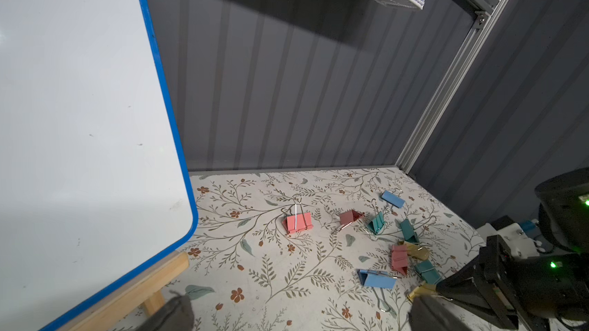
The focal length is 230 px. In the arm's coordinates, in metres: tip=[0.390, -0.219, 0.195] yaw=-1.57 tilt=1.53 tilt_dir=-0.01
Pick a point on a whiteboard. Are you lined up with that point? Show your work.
Whiteboard: at (81, 200)
Going straight down, the gripper lands: below the image
Error right in the image ≈ -0.138 m
Error up in the image ≈ 0.066 m
Image right, in the arm's axes = (cos(yaw), sin(yaw)) = (cos(-1.57), sin(-1.57)) = (0.001, -1.000)
Image up, in the arm's axes = (-sin(yaw), cos(yaw)) = (1.000, 0.001)
Move = error right · image right + error up · image up = -0.138 · (0.001, -1.000) + 0.066 · (1.000, 0.001) = (0.066, 0.138) m
Target = tip + move = (0.390, -0.219) + (0.066, 0.138) = (0.456, -0.081) m
Distance to move = √(0.066² + 0.138²) = 0.153 m
Lined up (within 0.02 m)? 0.153 ≥ 0.02, so no
